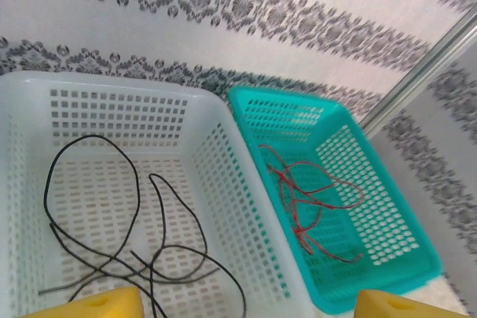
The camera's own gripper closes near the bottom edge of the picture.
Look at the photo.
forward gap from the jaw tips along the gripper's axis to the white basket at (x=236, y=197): 285 millimetres
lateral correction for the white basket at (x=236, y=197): left
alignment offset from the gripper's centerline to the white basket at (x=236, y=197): 16 millimetres to the left / 109 millimetres down
